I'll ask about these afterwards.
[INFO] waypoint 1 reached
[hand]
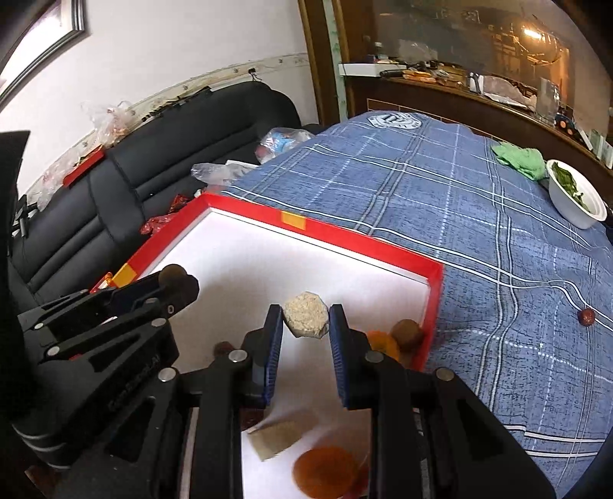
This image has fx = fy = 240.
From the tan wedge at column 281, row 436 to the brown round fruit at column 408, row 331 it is 9.2 cm.
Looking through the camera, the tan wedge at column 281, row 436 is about 9.0 cm away.
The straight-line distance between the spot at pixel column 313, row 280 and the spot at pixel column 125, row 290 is 13.3 cm.
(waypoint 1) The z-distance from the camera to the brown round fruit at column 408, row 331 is 12.5 cm.
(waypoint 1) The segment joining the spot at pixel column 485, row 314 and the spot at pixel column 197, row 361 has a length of 21.2 cm.
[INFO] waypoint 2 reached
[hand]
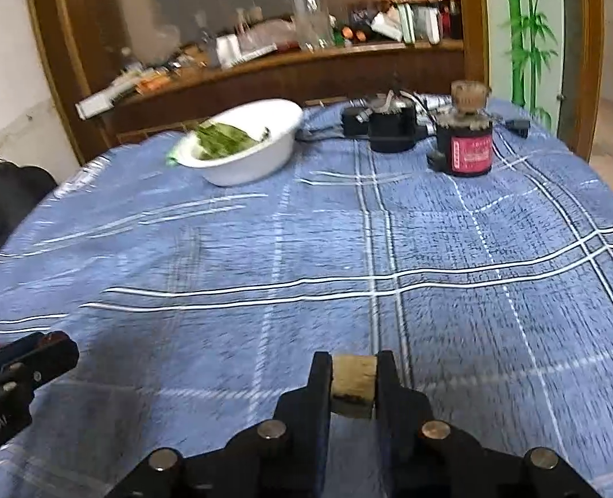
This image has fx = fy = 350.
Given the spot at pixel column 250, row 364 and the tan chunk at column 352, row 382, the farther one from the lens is the spot at pixel column 250, row 364.
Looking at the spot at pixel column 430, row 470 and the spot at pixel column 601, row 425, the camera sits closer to the spot at pixel column 430, row 470.
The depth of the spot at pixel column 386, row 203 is 27.8 cm.
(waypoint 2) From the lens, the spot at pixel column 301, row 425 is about 7.7 cm away.
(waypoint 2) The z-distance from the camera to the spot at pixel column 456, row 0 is 50.0 cm.
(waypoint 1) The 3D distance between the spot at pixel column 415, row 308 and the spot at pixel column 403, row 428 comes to 12.1 cm.
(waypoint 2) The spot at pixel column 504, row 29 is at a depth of 56.1 cm.
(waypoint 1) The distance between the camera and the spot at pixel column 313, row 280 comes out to 17.9 cm.
